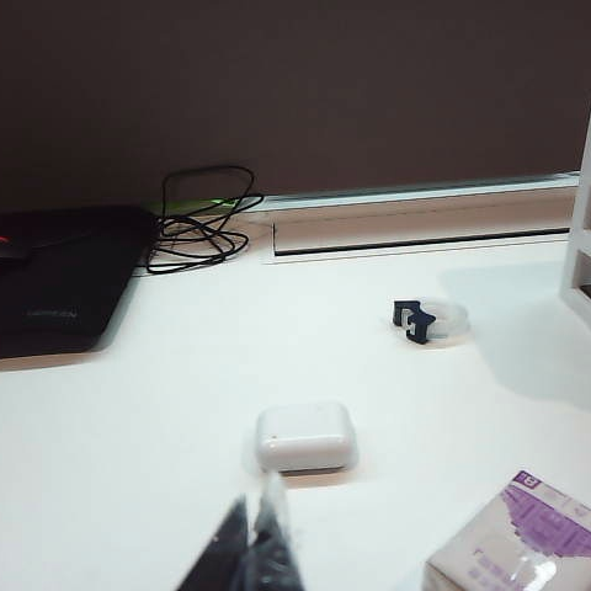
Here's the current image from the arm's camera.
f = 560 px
If the photo were flipped vertically, which side would the small dark clip at 426,320 be on, right or left? Answer: right
Suppose the dark laptop at 14,289 is to be moved into the small dark clip at 426,320's column of the photo. Is the needed shift toward the right? Answer: yes
